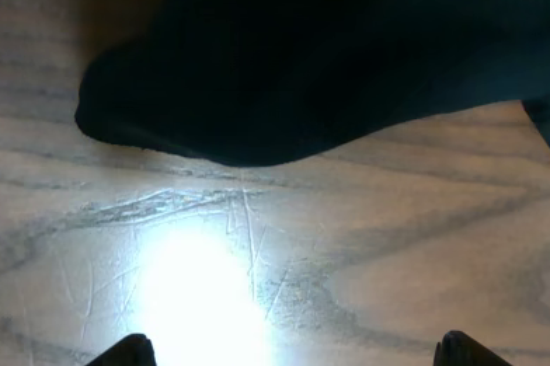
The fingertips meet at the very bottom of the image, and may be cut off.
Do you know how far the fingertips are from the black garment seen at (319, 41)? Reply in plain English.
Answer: Estimated at 86 millimeters.
